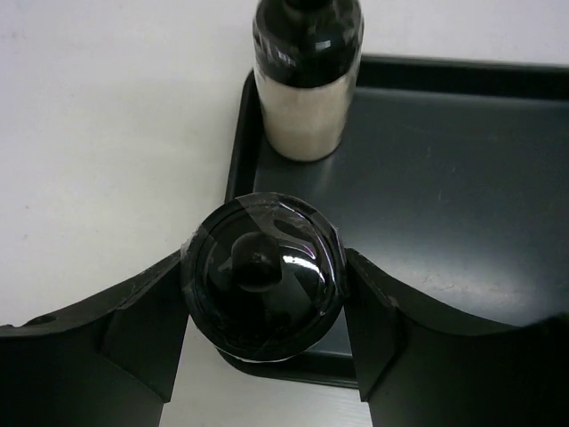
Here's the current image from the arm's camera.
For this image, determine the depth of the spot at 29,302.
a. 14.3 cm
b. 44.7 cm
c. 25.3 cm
c. 25.3 cm
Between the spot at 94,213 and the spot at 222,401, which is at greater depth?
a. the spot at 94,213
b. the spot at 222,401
a. the spot at 94,213
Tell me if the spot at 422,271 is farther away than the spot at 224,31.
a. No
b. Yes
a. No
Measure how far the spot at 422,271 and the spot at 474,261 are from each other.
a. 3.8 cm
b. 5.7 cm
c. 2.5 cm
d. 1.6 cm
a. 3.8 cm
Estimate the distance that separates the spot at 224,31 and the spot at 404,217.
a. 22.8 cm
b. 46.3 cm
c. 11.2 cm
a. 22.8 cm
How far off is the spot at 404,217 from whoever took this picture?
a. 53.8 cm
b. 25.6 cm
b. 25.6 cm
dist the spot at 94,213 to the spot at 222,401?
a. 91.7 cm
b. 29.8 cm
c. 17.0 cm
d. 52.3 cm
c. 17.0 cm
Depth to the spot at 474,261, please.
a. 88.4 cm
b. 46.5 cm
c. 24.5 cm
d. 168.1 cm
c. 24.5 cm
